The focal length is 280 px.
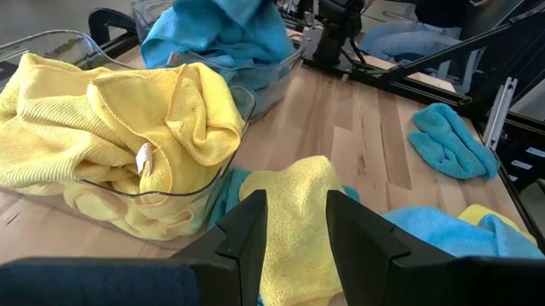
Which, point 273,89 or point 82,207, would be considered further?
point 273,89

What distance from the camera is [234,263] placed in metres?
0.06

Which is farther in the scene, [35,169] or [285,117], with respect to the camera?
[285,117]

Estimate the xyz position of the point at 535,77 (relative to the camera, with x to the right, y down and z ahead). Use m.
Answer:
(0.533, -0.154, 0.559)

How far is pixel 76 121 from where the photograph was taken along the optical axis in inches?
8.78

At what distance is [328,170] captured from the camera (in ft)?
0.99

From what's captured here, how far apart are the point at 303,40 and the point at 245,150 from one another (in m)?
0.36

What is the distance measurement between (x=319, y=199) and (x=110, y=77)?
214 millimetres

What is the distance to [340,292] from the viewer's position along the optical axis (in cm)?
28.6

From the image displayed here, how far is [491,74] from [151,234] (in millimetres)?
695

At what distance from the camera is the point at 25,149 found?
0.21 m

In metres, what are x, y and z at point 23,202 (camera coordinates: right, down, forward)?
(-0.252, 0.050, 0.281)

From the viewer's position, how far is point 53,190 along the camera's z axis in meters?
0.25

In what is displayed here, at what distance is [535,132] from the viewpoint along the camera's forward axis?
24.42 inches

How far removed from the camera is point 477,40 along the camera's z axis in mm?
538

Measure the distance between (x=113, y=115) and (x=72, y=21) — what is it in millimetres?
2791

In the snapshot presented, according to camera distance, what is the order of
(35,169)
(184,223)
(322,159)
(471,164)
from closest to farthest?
(35,169) < (184,223) < (322,159) < (471,164)
